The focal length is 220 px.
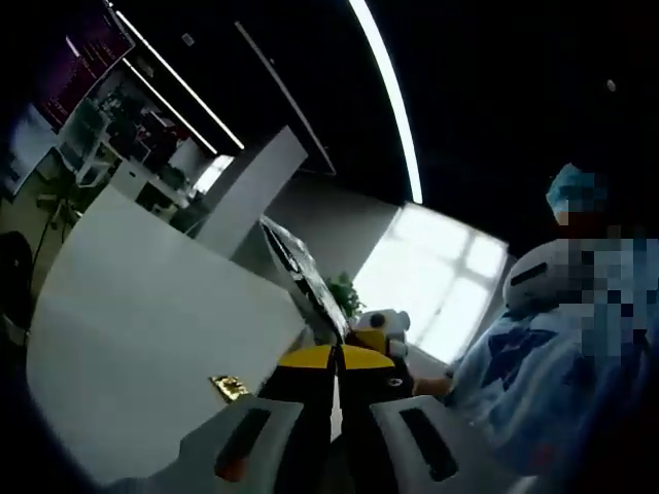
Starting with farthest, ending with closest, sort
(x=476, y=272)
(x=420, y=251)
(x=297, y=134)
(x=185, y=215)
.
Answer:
(x=297, y=134)
(x=420, y=251)
(x=476, y=272)
(x=185, y=215)

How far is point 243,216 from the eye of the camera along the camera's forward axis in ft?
9.89

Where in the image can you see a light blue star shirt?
(536, 372)

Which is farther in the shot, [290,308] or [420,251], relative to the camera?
[420,251]

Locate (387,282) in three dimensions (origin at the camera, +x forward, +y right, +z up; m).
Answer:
(2.779, 0.707, -0.459)

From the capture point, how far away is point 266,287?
139.6 centimetres

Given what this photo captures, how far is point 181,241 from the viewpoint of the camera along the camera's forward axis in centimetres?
87.3

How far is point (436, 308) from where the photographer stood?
2375mm

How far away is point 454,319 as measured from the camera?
7.267ft

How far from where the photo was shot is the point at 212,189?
2.90m

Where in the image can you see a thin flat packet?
[299, 270]

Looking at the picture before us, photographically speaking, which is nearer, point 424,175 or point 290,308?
point 290,308

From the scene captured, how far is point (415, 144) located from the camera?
6.964ft

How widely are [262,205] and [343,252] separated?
4.712 ft

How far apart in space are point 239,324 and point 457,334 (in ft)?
8.06

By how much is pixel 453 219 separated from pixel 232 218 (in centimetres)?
314.1

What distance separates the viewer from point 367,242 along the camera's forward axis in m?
3.17

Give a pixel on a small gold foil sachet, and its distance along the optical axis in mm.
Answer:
(229, 388), 284 mm

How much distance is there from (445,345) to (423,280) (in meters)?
0.87

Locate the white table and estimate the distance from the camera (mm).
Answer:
(155,319), 293 mm

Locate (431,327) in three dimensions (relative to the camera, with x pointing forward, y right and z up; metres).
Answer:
(2.301, 1.174, -0.960)
